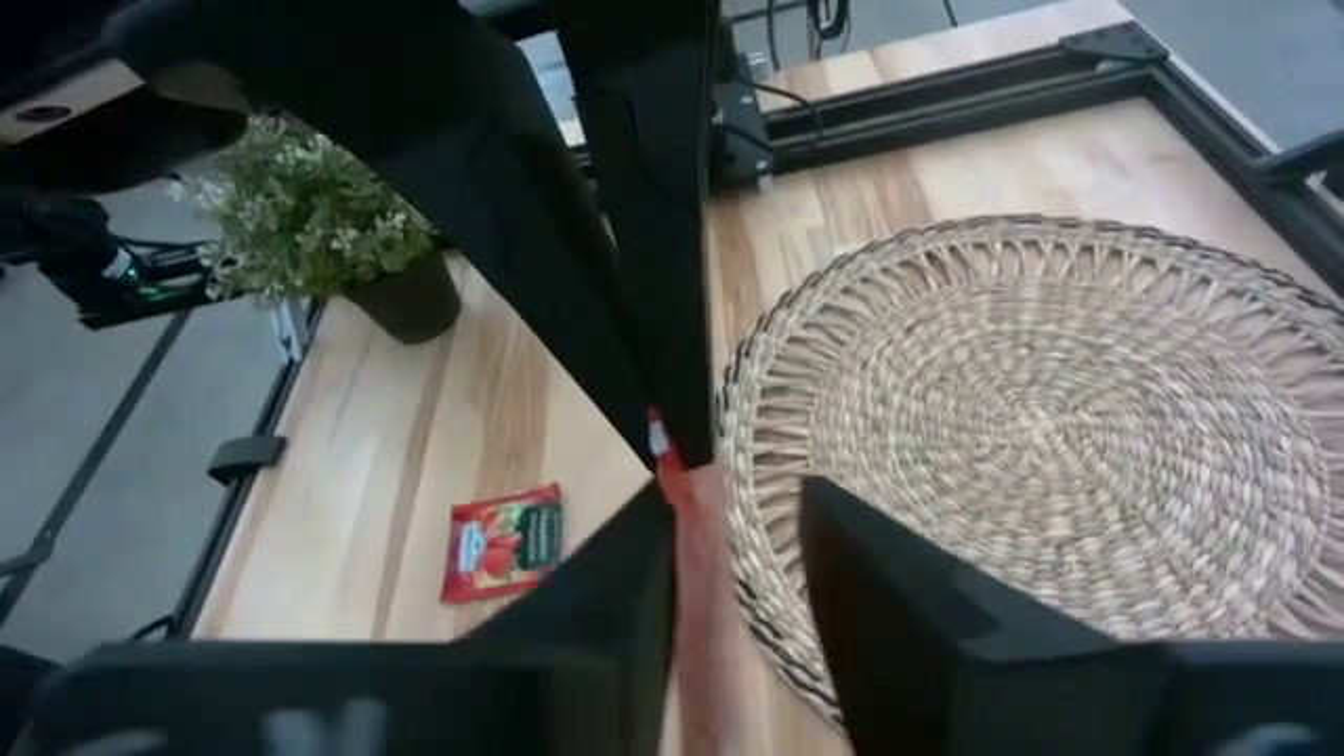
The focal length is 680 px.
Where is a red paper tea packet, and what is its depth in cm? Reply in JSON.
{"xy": [507, 528], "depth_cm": 41.3}
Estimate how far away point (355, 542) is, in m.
0.44
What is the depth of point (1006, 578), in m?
0.33
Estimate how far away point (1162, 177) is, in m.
0.46
